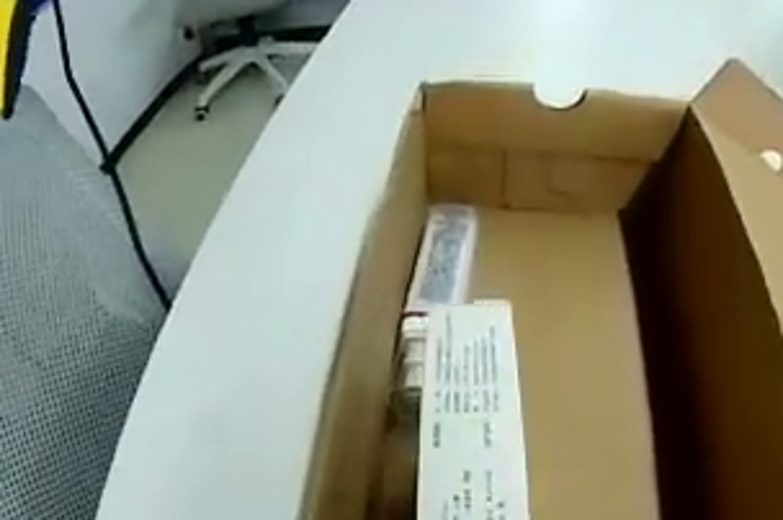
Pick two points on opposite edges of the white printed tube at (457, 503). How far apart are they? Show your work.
Physical size ~ 2.7 cm
Edge pixels: (415, 503), (526, 503)
Size in pixels = 526 - 415 = 111 px
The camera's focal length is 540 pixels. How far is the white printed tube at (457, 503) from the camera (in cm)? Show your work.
Depth = focal length * physical size / size in pixels = 540 * 2.7 / 111 = 13.1 cm
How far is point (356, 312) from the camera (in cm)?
18.1
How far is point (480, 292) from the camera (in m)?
0.297
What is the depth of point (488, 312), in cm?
17.8
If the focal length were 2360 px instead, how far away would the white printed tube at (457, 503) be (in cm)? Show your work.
Depth = focal length * physical size / size in pixels = 2360 * 2.7 / 111 = 57.4 cm
